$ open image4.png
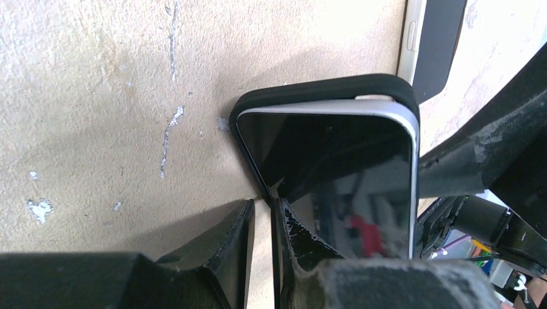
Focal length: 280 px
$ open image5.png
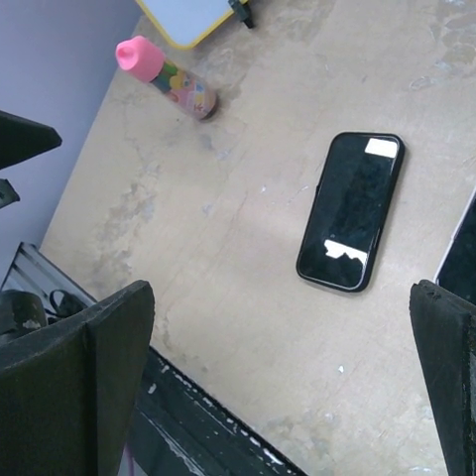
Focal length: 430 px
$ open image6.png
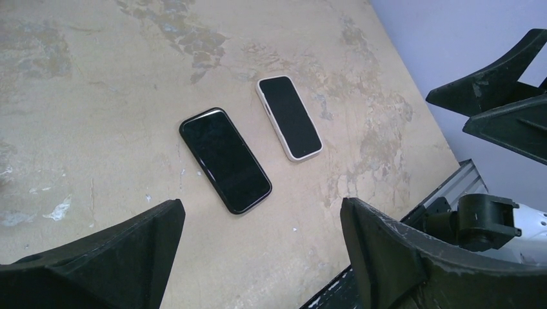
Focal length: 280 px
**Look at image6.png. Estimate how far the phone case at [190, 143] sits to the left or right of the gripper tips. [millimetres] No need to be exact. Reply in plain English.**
The lateral move that lines the hand up with the phone case at [190, 143] is 111 millimeters left.

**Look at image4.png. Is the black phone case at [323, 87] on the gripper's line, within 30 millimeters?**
No.

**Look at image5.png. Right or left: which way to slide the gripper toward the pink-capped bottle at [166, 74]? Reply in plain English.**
Relative to the end effector, the pink-capped bottle at [166, 74] falls on the left.

